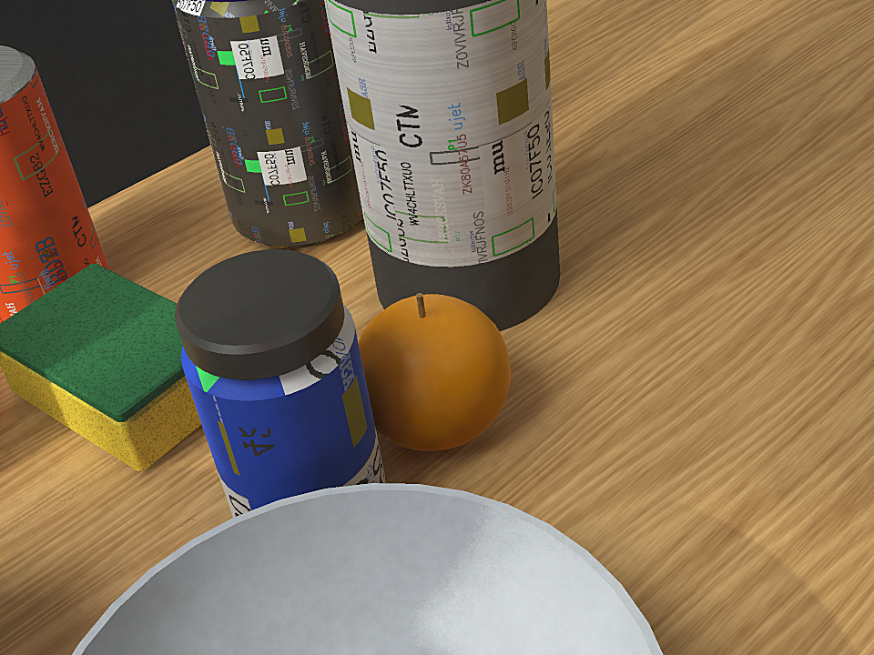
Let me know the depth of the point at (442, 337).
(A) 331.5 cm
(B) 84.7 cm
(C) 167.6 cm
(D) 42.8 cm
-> D
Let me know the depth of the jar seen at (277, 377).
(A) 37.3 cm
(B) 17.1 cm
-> A
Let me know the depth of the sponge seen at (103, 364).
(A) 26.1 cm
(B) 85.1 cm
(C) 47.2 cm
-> C
